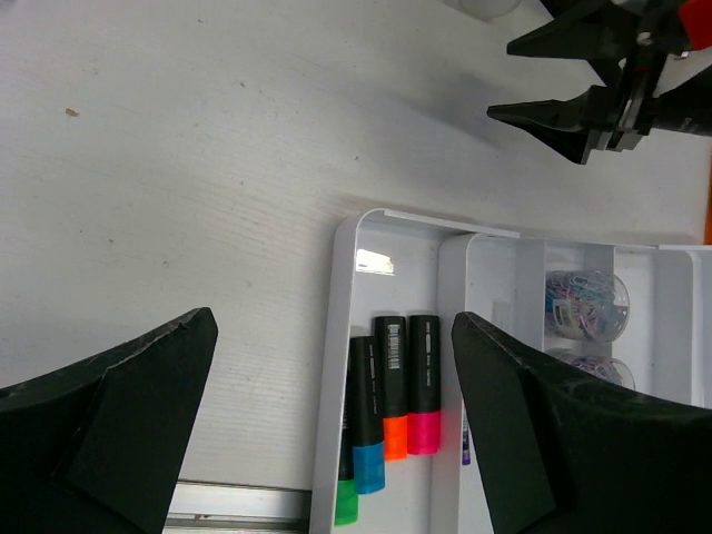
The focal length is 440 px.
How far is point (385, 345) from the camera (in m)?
0.318
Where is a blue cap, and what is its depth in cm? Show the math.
Pixel: (369, 458)
Endpoints: (368, 446), (368, 493)
Span in the image = 493 - 446 = 47 px
True span ≈ 3.1 cm
Distance = focal length * true span / span in the image = 440 * 3.1 / 47 = 29.0 cm
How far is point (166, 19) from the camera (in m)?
0.278
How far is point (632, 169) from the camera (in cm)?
43.7
